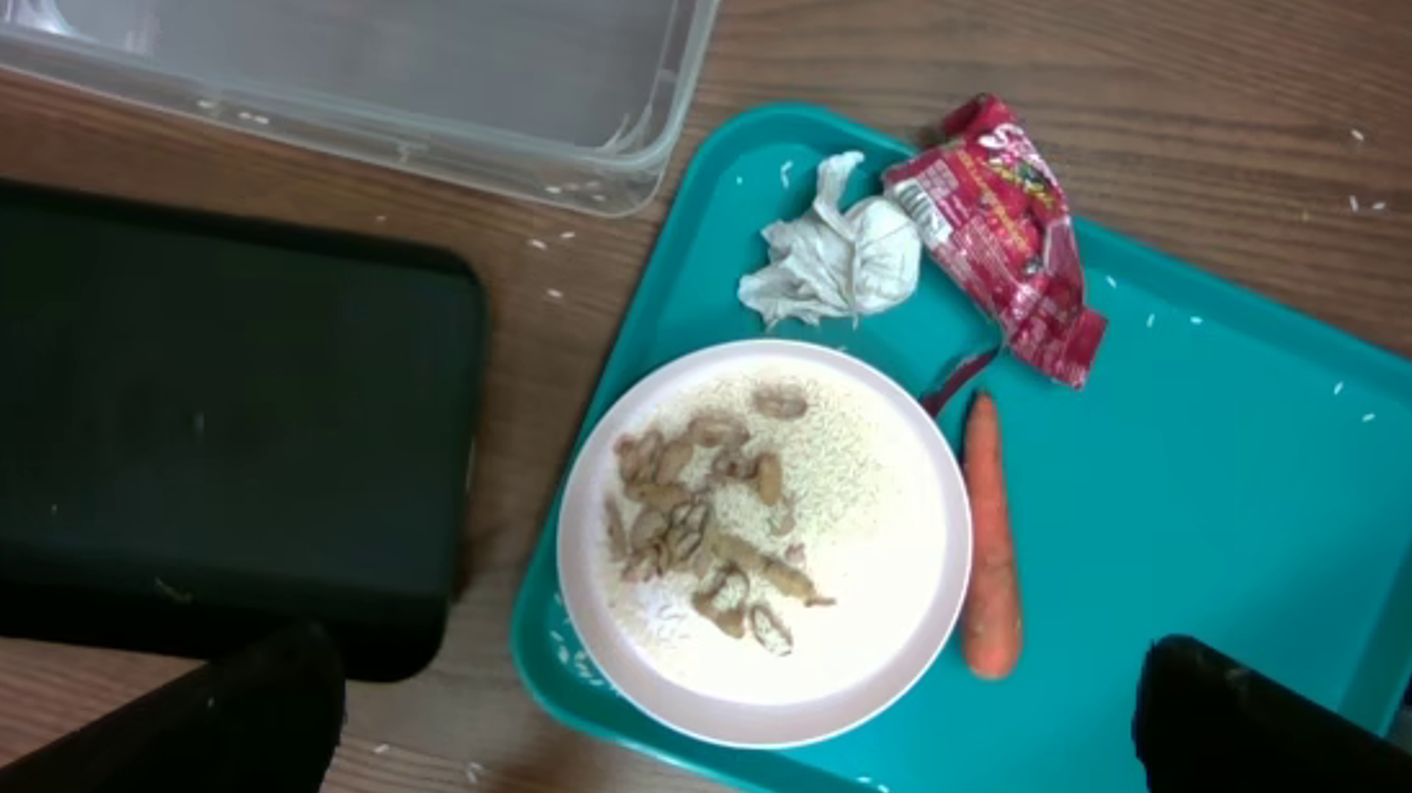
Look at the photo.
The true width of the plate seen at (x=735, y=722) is 0.185 metres.
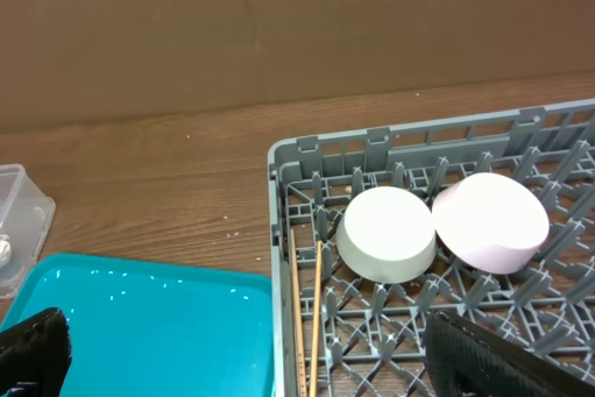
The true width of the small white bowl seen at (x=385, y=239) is 0.107 metres.
